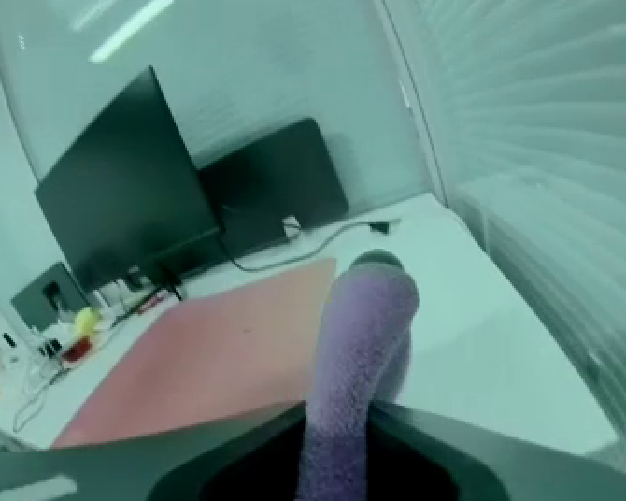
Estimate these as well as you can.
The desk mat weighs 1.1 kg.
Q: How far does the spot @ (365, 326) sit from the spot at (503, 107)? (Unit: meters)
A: 0.370 metres
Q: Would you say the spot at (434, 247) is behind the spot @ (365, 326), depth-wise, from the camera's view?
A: yes
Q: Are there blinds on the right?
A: Yes, there are blinds on the right side.
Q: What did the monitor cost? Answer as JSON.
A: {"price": null, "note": "can't tell from the photo"}
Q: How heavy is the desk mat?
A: 1.1 kg
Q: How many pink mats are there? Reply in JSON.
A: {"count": 1}
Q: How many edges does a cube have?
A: 12 edges
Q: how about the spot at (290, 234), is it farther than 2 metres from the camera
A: no
